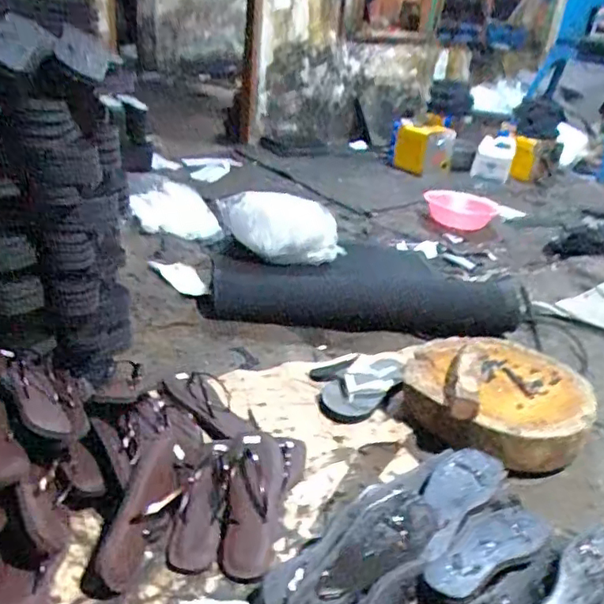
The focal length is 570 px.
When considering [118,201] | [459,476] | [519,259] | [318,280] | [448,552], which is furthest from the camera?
[519,259]

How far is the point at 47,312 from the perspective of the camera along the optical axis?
992 millimetres

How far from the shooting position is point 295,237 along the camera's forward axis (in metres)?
1.885

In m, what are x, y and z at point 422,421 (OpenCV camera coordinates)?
(0.220, 0.218, 1.047)

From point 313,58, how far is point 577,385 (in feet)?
7.028

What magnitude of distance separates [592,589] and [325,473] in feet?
1.325

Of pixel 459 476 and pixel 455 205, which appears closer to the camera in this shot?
pixel 459 476

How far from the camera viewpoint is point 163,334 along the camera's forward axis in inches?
52.46

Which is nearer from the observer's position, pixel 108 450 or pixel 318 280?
pixel 108 450

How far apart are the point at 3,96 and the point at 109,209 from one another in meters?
0.220

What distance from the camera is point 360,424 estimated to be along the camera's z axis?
1.080 metres

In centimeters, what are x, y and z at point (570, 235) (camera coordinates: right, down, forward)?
(99.6, -24.8, 213.3)

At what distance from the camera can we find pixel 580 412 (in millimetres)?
1046

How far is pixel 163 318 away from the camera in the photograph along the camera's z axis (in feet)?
4.546

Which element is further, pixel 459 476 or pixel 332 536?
pixel 459 476

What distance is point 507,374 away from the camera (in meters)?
1.153

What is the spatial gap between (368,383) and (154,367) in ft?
1.439

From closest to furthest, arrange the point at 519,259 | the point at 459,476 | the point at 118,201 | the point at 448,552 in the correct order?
the point at 448,552, the point at 459,476, the point at 118,201, the point at 519,259

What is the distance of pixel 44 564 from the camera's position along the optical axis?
27.44 inches

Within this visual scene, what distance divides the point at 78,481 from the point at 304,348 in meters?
0.612

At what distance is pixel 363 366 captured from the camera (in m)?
1.222

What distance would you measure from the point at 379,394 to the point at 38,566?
66.0 centimetres

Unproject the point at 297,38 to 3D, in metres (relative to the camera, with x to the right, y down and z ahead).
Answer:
(-0.019, -1.164, 2.538)
